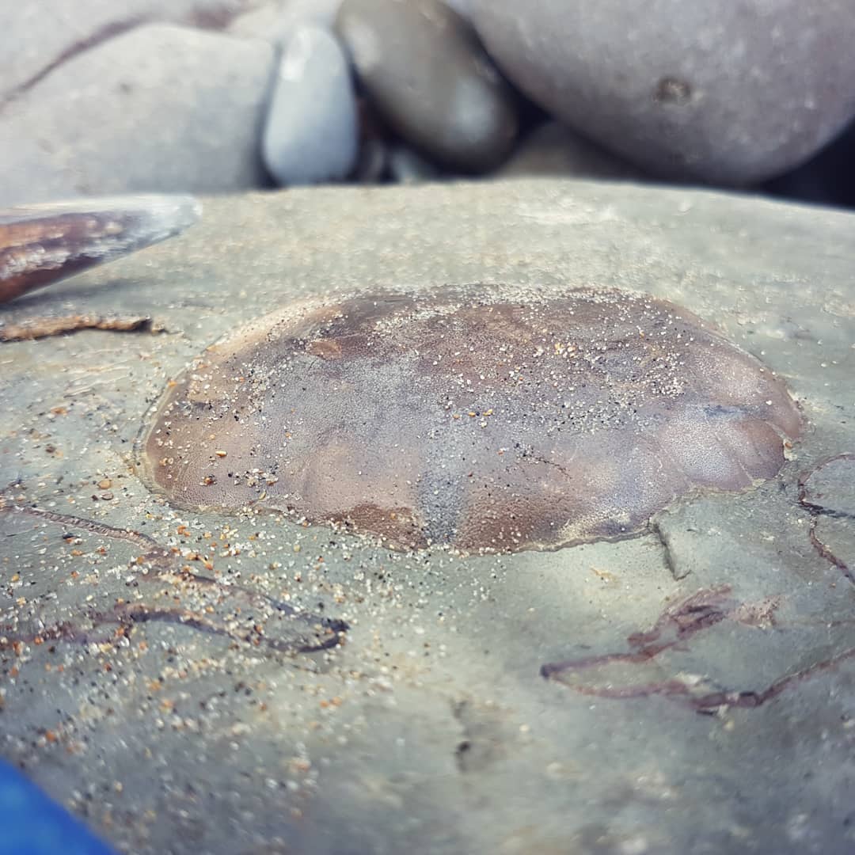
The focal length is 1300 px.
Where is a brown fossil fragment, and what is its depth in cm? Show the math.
Pixel: (470, 414)
Endpoints: (152, 424), (793, 408)
Size in pixels = √((793 − 152)² + (424 − 408)²) = 641 px
Real size ≈ 9.3 cm
Depth = focal length × real size / size in pixels = 1300 × 9.3 / 641 = 18.9 cm
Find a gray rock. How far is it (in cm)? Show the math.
Pixel: (312, 112)
Endpoints: (307, 182), (316, 27)
Size in pixels = √((316 − 307)² + (182 − 27)²) = 155 px
Real size ≈ 4.2 cm
Depth = focal length × real size / size in pixels = 1300 × 4.2 / 155 = 35.2 cm
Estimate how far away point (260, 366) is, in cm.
20.1
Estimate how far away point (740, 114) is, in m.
0.309
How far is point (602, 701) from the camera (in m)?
0.154
